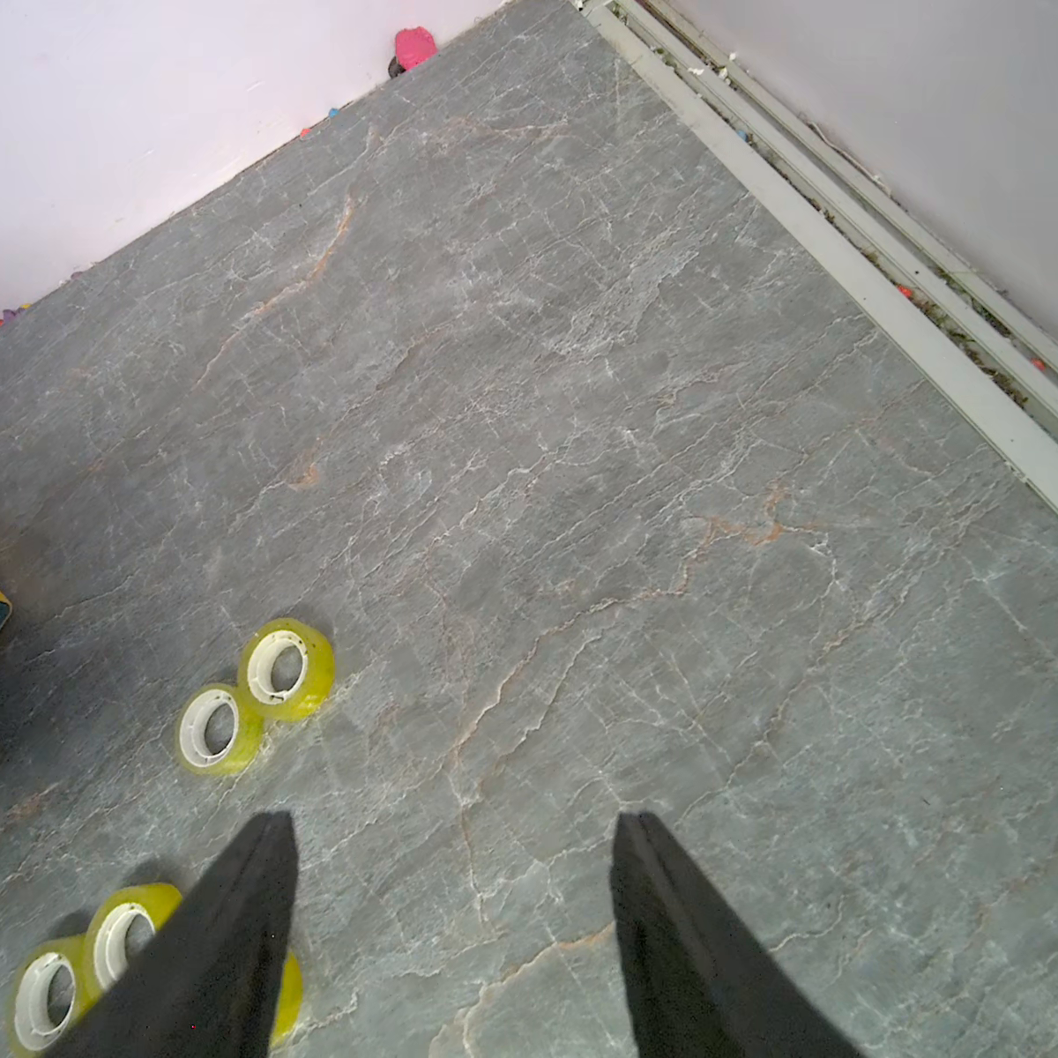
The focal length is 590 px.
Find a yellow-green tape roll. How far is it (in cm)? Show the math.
Location: (293, 703)
Endpoints: (245, 649), (328, 694)
Span in pixels = √((328 - 245)² + (694 - 649)²) = 94 px
Physical span ≈ 5.1 cm
Distance = focal length · physical span / span in pixels = 590 · 5.1 / 94 = 32.0 cm
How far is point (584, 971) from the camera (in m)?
0.24
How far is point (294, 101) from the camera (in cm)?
49.8
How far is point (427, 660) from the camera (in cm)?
30.5
